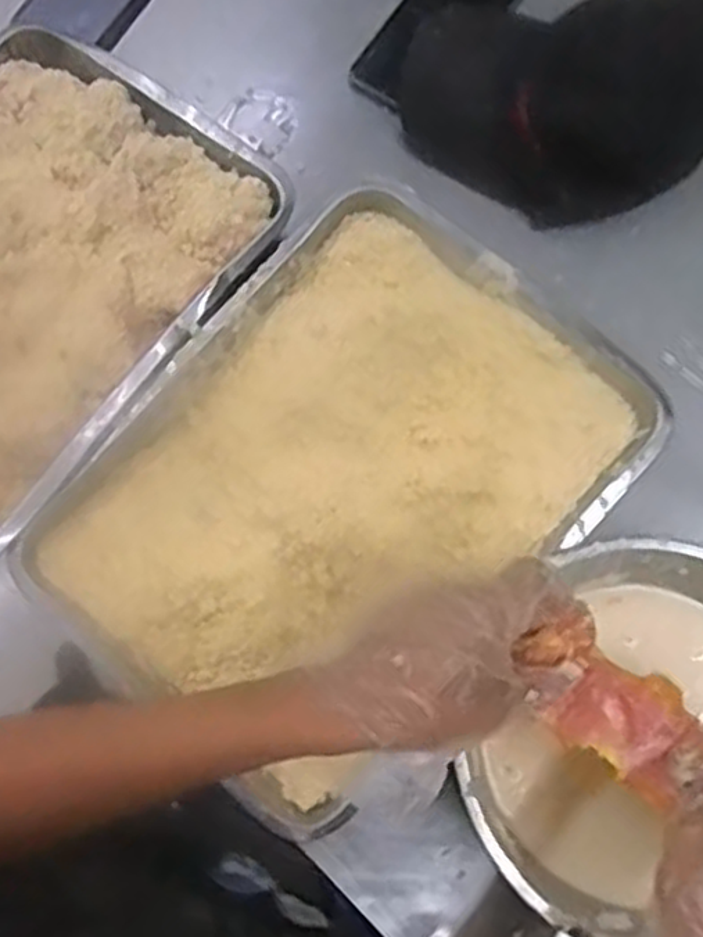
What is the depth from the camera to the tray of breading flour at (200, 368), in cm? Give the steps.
Edges: (507, 262), (132, 696)
True size across the line of sight ≈ 38.2 cm
Size in pixels = √((507 - 132)² + (696 - 262)²) = 574 px
Focal length ≈ 920 px
Distance = focal length × true size / size in pixels = 920 × 38.2 / 574 = 61.2 cm
